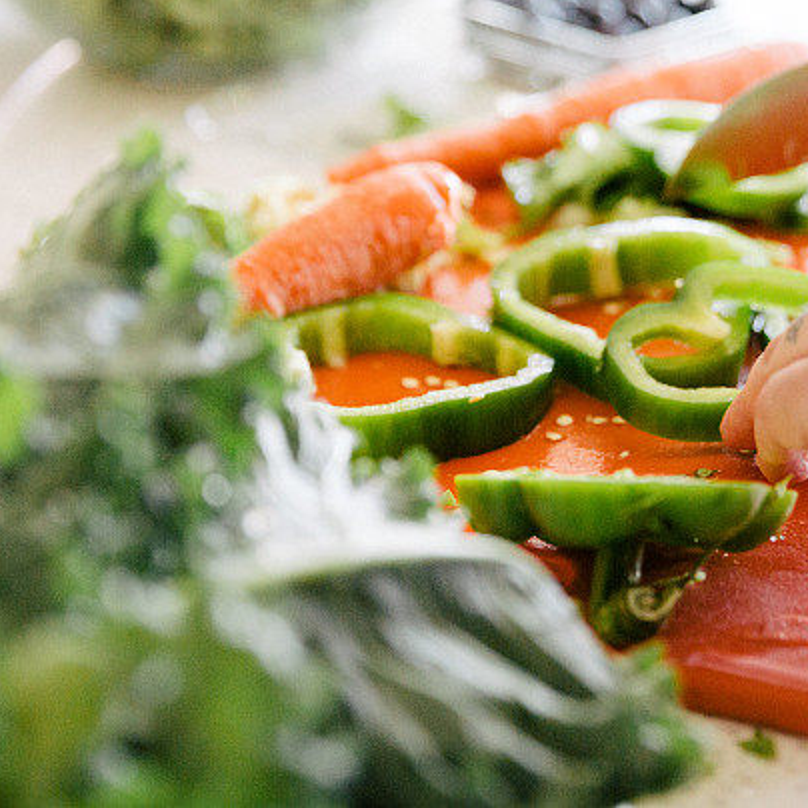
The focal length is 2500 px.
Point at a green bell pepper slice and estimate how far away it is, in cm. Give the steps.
Position in the image: (625, 509)
Edge pixels: (457, 497), (789, 513)
Apparent size = √((789 - 457)² + (513 - 497)²) = 332 px
True size ≈ 8.9 cm
Depth = focal length × true size / apparent size = 2500 × 8.9 / 332 = 67.0 cm
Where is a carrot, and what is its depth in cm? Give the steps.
Position in the image: (577, 111)
Edge pixels: (329, 179), (805, 51)
Apparent size = √((805 - 329)² + (179 - 51)²) = 493 px
True size ≈ 19.0 cm
Depth = focal length × true size / apparent size = 2500 × 19.0 / 493 = 96.3 cm
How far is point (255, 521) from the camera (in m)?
0.545
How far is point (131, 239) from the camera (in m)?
0.587
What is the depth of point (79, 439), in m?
0.530
